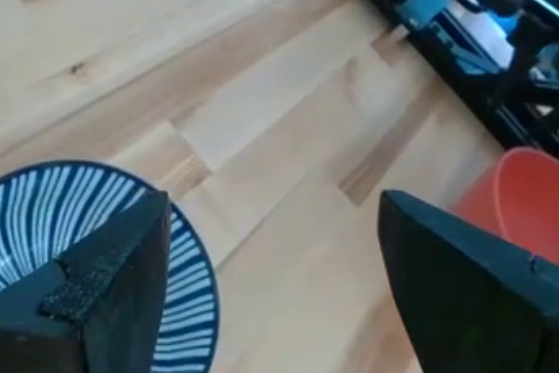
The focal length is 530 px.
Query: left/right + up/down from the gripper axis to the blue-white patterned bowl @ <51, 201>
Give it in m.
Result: left 0.090 / down 0.059
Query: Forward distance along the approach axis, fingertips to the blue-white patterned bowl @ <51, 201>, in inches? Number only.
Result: 4.5
